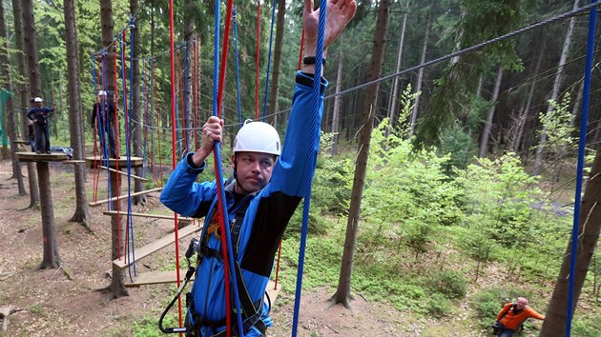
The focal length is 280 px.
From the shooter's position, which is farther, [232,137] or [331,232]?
[232,137]

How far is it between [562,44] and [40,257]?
22.6 meters

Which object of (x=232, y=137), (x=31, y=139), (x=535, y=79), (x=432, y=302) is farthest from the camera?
(x=232, y=137)

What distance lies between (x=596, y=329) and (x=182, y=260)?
7296mm

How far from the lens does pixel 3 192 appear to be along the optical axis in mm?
9711

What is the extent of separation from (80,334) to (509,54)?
7184 mm

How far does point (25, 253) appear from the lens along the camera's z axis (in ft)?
20.0

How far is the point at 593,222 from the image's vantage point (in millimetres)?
2854

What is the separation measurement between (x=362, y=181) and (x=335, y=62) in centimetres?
1547

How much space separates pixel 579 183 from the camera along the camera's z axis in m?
1.07

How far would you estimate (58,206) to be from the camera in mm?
8484

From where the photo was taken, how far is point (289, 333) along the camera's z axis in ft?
13.9

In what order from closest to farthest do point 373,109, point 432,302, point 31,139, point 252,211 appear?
point 252,211
point 373,109
point 432,302
point 31,139

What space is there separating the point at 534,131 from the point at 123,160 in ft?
20.0

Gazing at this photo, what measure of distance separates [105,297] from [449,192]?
7.14 metres

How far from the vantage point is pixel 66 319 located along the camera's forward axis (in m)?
4.23

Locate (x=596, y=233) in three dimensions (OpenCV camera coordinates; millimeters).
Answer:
(2974, 656, 2854)

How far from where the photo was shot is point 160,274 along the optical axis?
9.59 ft

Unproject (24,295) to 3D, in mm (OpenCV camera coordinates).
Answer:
(-4635, 2137, 4770)

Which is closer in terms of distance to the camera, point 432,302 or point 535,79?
point 535,79

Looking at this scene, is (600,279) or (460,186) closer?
(600,279)

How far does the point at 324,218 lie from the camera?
880cm

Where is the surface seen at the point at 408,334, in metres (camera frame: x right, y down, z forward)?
(1.72, 2.64, 4.50)
